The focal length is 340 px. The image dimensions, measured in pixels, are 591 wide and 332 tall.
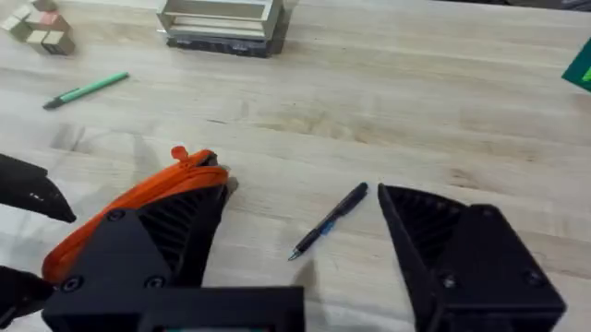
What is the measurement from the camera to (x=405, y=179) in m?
0.467

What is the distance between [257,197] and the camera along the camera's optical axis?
47.1cm

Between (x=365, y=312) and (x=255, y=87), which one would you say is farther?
(x=255, y=87)

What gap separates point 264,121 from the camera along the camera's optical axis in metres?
0.526

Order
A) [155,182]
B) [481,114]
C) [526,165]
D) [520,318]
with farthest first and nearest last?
[481,114]
[526,165]
[155,182]
[520,318]

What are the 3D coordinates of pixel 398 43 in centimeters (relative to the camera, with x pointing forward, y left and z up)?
(57.5, -16.8, 20.0)

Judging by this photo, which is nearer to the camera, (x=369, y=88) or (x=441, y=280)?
(x=441, y=280)

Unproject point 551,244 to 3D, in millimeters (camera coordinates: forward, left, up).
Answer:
(416, -311, -104)

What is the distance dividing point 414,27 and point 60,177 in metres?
0.622

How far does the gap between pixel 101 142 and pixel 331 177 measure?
14.34 inches

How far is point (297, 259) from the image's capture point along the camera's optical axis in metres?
0.431

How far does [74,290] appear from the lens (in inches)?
4.17

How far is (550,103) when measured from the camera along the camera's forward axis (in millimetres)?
502

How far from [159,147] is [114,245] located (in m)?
0.426

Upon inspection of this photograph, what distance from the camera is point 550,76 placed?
20.61 inches

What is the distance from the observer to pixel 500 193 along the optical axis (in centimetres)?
44.9

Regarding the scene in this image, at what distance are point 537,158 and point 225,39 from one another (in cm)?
50.4

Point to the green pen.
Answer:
(86, 88)
